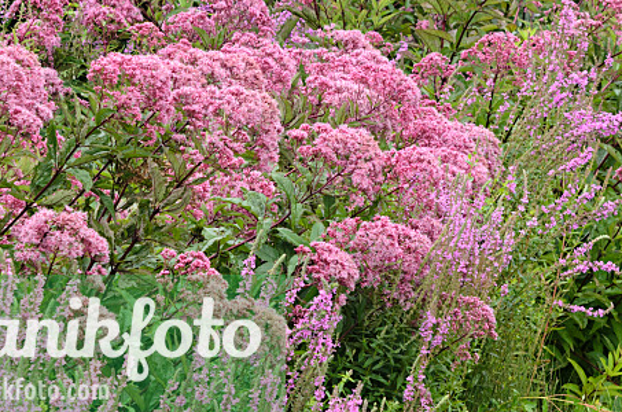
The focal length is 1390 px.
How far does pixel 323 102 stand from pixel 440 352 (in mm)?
740

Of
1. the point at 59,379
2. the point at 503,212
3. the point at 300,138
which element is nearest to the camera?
the point at 59,379

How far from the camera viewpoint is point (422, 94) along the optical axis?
3.99 meters

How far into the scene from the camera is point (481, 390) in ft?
13.1

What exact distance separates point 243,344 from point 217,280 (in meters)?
0.19

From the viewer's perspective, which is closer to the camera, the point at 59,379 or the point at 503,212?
the point at 59,379

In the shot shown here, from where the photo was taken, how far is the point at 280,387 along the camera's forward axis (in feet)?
10.6

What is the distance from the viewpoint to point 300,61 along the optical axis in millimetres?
4093

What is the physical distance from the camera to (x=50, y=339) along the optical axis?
10.1 feet

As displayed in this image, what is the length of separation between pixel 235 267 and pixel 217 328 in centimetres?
30

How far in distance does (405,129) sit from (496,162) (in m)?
0.41

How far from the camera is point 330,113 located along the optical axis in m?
3.85

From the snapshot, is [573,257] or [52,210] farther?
[573,257]

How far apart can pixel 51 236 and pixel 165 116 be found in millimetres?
386

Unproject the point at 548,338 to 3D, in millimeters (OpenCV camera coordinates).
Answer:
(805, 450, 4700)

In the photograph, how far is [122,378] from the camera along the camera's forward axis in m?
3.03

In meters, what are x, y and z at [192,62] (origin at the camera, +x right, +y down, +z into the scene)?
(-0.31, -0.37, 3.66)

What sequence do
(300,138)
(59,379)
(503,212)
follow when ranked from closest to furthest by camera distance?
(59,379) < (300,138) < (503,212)

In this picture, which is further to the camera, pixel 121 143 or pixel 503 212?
pixel 503 212

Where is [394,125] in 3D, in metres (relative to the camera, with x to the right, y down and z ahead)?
(0.23, -0.22, 3.84)

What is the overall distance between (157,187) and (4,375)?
607 mm

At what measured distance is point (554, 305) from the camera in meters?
4.28

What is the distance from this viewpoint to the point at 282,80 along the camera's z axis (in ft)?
12.6
